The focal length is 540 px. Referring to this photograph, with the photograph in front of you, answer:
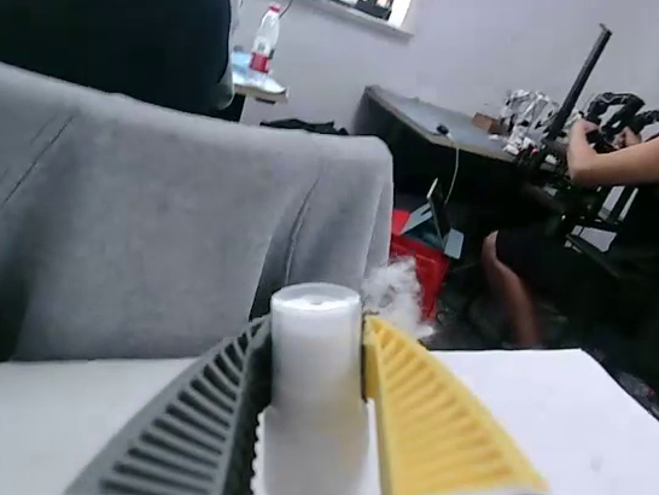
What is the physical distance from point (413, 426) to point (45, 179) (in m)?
0.38

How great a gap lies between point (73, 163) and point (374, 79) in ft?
7.22

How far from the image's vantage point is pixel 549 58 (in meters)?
2.61

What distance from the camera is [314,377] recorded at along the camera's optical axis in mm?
124

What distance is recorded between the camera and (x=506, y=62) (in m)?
2.56

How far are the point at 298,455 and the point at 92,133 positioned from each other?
1.103 ft

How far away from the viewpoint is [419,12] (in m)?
2.38

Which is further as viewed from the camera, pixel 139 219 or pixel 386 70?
pixel 386 70

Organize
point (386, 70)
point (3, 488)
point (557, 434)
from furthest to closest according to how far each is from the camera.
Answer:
point (386, 70), point (557, 434), point (3, 488)

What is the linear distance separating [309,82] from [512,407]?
2.01m

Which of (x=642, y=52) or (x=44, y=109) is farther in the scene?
(x=642, y=52)

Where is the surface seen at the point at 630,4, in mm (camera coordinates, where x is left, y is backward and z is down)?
(-1442, -2576, -1165)

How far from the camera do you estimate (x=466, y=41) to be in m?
2.48

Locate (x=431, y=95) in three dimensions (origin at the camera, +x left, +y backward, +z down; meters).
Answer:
(-0.479, -2.544, -0.711)

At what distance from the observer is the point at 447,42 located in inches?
97.01

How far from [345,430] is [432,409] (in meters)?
0.04

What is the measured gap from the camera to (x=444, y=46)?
2.47 meters

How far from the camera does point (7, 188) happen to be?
388 mm

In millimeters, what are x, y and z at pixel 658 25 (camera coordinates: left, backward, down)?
(-1613, -2635, -1087)

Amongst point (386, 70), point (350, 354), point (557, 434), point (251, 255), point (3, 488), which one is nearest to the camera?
point (350, 354)

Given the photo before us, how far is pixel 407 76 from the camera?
2.48 meters

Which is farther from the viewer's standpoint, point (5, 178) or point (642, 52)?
point (642, 52)

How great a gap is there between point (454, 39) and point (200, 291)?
233.3 centimetres
